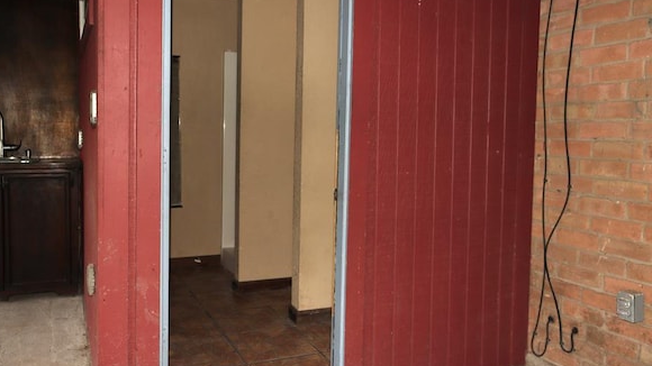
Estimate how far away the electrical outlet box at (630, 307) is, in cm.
260.4
